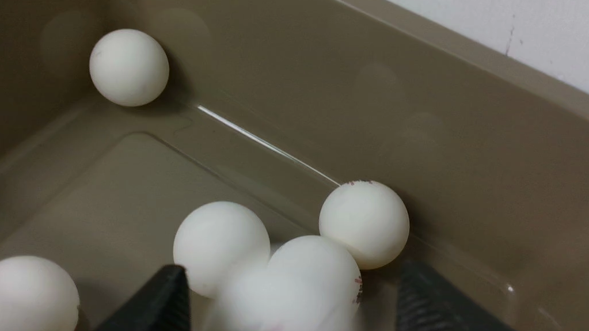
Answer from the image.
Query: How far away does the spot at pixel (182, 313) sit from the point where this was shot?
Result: about 105 mm
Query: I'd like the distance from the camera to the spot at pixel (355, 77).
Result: about 233 mm
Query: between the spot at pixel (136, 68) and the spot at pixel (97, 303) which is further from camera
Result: the spot at pixel (136, 68)
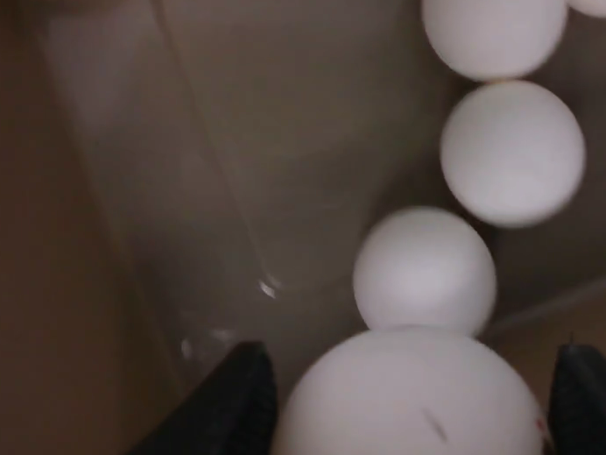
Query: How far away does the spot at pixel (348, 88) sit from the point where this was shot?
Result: about 229 mm
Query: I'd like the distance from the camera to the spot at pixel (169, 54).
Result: about 225 mm
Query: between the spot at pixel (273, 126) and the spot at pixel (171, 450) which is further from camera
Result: the spot at pixel (273, 126)
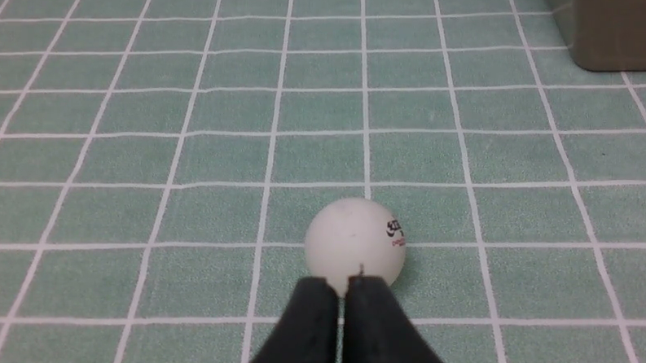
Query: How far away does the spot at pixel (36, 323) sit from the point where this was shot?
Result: about 281 mm
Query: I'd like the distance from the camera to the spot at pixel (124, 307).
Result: about 286 mm
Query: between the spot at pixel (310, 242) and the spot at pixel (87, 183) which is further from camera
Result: the spot at pixel (87, 183)
